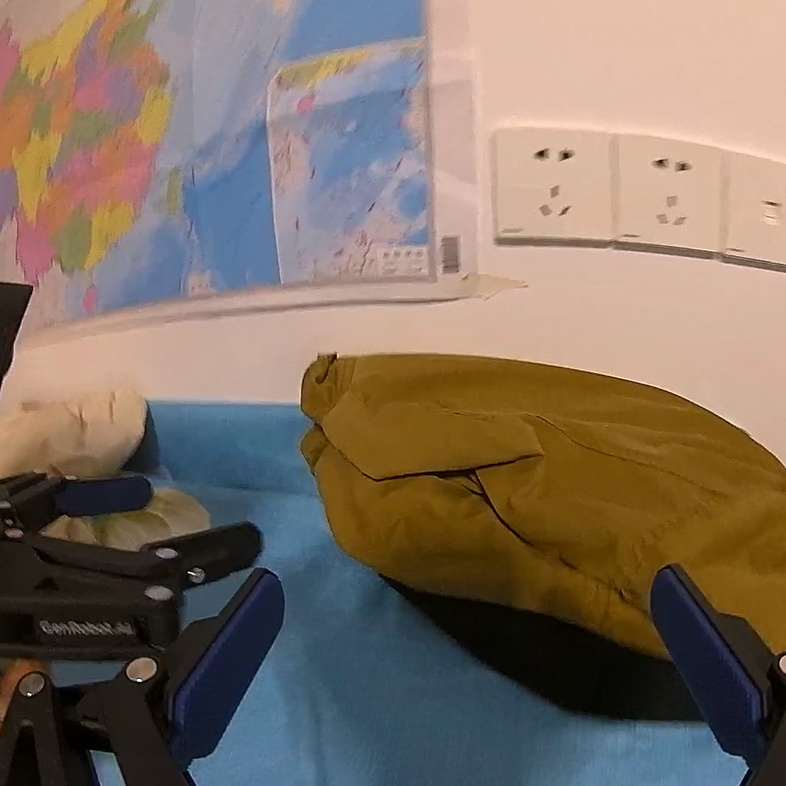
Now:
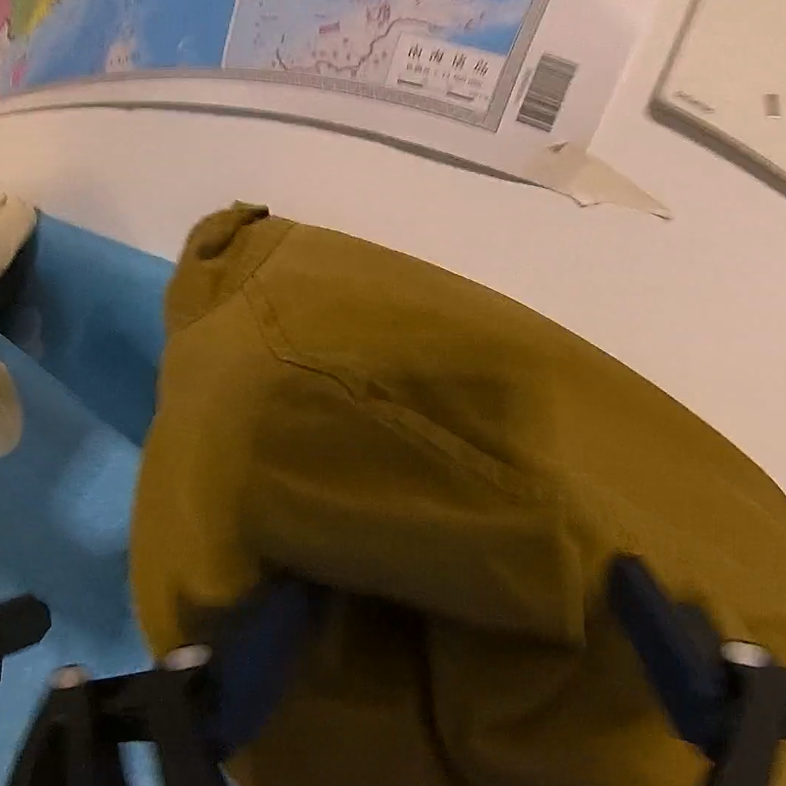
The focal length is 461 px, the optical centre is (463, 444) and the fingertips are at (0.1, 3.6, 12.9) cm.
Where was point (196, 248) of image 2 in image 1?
[314, 379]
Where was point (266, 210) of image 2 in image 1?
[335, 355]
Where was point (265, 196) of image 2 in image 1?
[329, 348]
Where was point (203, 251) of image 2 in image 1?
[318, 380]
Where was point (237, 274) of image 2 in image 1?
[339, 385]
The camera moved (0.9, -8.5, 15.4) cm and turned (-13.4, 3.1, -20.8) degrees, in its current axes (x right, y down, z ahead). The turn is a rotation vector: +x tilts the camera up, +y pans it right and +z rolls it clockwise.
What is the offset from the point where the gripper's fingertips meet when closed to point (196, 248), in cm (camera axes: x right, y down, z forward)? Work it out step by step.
In image 1: (314, 379)
Lens distortion: too large to triangulate
Estimated depth ≈ 13.6 cm
Right of the camera ≈ -9.7 cm
Down from the camera ≈ -7.2 cm
Offset = (right, down, depth) - fingertips = (-9.7, -7.2, 13.6) - (0.1, 3.6, 12.9) = (-9.8, -10.8, 0.7) cm
Is that point where the fingertips would close? no
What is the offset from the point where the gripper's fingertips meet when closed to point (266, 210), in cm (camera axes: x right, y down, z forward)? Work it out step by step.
In image 1: (335, 355)
Lens distortion: too large to triangulate
Estimated depth ≈ 15.7 cm
Right of the camera ≈ -8.0 cm
Down from the camera ≈ -9.5 cm
Offset = (right, down, depth) - fingertips = (-8.0, -9.5, 15.7) - (0.1, 3.6, 12.9) = (-8.1, -13.1, 2.8) cm
Is that point where the fingertips would close? no
